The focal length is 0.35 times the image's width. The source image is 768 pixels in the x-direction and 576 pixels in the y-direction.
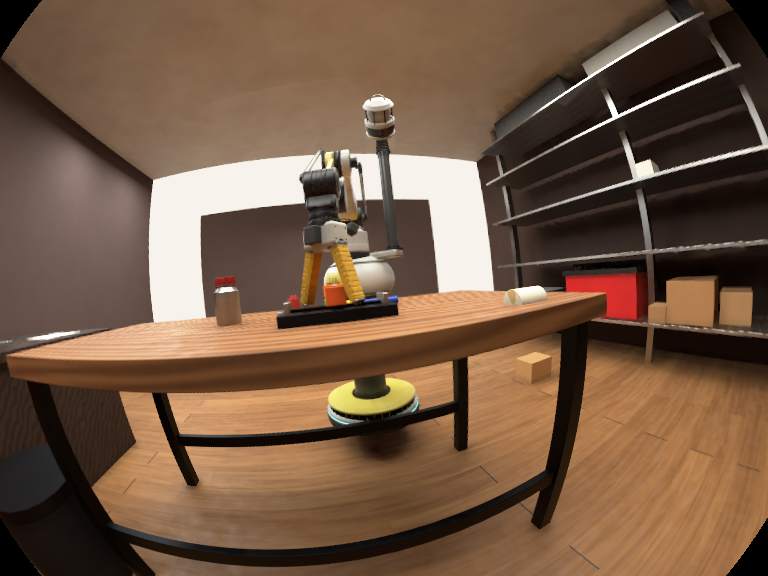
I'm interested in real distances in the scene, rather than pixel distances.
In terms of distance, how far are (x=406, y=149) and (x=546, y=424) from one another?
11.881 ft

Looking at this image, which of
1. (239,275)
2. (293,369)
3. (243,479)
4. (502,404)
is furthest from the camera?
(239,275)

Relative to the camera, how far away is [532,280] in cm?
316.8

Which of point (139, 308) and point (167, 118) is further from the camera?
point (139, 308)

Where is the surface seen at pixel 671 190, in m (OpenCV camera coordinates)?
(2.377, -0.806, 1.196)

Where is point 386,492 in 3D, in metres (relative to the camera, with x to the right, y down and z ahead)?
(0.010, 0.803, 0.847)

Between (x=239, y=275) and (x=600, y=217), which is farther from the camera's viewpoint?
(x=239, y=275)

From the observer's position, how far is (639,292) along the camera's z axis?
4.458ft

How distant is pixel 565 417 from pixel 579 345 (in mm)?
188

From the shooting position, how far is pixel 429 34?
4.516 feet

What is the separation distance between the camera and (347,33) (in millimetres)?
1330

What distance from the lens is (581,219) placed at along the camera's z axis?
227.7cm

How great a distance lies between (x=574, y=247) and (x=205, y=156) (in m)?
4.579

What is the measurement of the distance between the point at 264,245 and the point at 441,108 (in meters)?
4.417

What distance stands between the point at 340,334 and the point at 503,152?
3.379m

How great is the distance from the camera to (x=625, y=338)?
1843mm

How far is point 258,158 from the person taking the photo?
3.107 m

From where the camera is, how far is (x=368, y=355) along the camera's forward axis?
1.097 feet

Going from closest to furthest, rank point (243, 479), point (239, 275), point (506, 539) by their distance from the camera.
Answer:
point (506, 539) < point (243, 479) < point (239, 275)

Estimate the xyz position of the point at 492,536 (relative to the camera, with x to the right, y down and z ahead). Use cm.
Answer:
(34.0, 77.9, 53.9)

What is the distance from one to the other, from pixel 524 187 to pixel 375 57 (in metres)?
2.361

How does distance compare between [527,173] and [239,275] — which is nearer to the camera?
[527,173]

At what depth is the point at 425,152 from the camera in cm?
360.6
